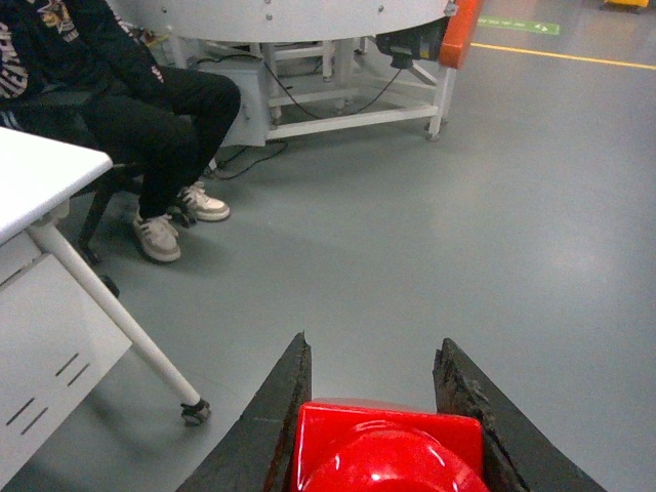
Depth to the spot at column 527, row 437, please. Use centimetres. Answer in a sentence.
The estimated depth of the spot at column 527, row 437 from the camera is 6.9 cm.
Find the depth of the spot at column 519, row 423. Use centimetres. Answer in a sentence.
The range from the camera to the spot at column 519, row 423 is 7.2 cm.
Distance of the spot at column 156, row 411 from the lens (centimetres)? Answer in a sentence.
Relative to the camera, the spot at column 156, row 411 sits at a depth of 109.1 cm.
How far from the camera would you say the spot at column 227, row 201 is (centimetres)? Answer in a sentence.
Relative to the camera, the spot at column 227, row 201 sits at a depth of 173.7 cm.
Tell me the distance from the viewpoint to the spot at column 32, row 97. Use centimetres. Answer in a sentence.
From the lens, the spot at column 32, row 97 is about 122.1 cm away.
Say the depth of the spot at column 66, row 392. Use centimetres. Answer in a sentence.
From the lens, the spot at column 66, row 392 is about 75.1 cm away.
